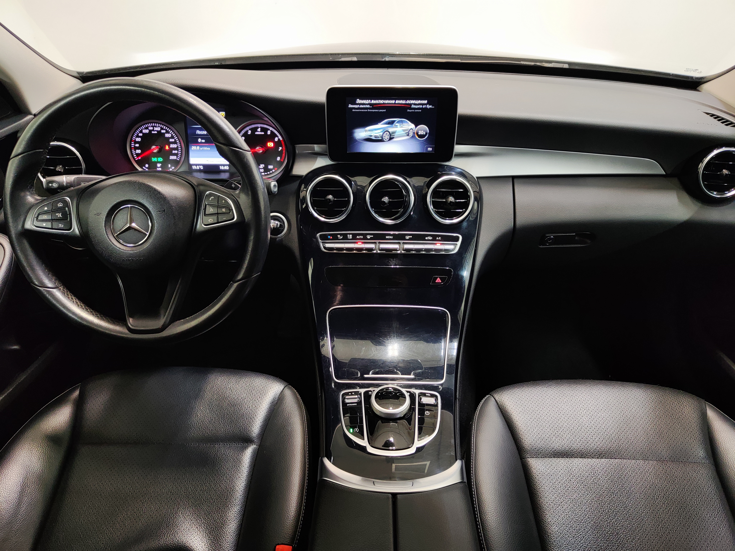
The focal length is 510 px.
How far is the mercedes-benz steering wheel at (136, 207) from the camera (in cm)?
73.7
